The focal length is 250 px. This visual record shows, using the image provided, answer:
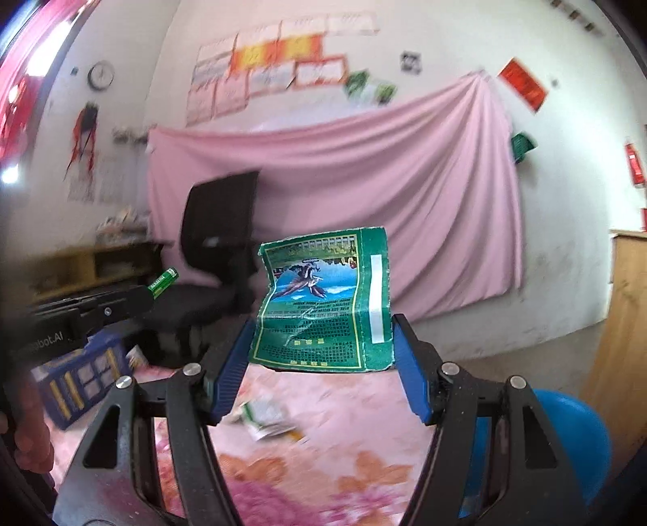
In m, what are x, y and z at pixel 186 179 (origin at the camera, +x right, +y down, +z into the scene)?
(-0.669, -0.394, 1.072)

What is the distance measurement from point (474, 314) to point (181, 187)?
5.216ft

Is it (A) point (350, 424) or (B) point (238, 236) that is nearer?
(A) point (350, 424)

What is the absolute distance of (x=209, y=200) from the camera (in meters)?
1.011

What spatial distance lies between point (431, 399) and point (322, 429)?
231 millimetres

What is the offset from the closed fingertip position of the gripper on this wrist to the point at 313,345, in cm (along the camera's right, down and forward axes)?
(-0.4, 0.2, -2.5)

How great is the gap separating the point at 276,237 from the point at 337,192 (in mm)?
324

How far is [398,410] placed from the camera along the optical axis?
0.812 ft

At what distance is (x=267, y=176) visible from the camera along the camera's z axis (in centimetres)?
102.9

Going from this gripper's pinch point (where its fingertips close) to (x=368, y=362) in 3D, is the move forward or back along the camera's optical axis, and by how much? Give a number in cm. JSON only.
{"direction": "back", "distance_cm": 2.9}

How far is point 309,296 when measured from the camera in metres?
0.116

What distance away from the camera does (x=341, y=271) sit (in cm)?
12.3

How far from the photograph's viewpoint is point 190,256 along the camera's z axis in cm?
104.3

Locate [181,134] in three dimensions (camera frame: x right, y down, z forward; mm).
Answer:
(-730, -651, 1049)

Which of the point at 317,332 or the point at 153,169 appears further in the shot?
the point at 153,169

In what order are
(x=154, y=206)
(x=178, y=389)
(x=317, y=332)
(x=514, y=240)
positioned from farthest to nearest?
(x=154, y=206) → (x=514, y=240) → (x=317, y=332) → (x=178, y=389)

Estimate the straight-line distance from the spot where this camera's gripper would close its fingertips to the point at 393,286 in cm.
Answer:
93.9

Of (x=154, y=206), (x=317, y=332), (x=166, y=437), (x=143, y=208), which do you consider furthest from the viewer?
(x=143, y=208)

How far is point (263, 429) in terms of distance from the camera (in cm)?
23.3

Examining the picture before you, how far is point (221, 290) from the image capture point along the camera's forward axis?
86.3 cm

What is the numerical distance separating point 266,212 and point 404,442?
1.005 meters

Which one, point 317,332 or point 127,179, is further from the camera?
point 127,179

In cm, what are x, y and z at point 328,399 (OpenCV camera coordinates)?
(1.2, 18.5, 28.9)

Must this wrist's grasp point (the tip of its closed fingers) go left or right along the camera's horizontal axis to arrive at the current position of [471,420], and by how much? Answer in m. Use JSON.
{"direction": "right", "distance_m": 0.041}

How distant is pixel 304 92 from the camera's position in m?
1.022

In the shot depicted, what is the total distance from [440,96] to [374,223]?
2.402ft

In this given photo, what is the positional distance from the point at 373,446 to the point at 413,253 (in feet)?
2.941
